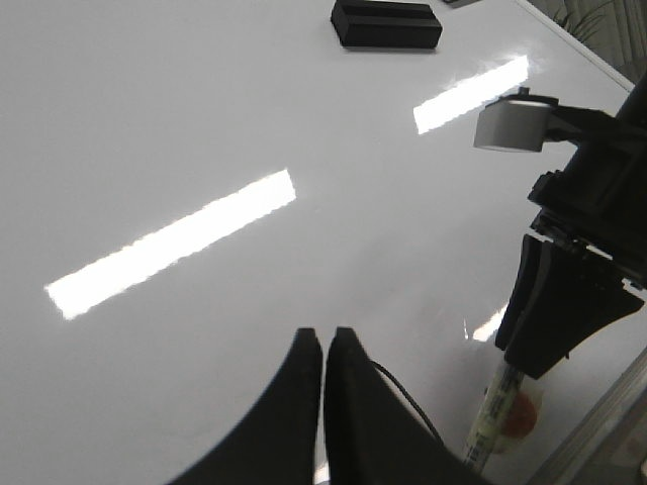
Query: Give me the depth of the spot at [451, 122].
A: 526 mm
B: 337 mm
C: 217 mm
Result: A
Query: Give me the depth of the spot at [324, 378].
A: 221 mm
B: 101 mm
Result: B
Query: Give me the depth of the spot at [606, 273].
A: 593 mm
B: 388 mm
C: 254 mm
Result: C
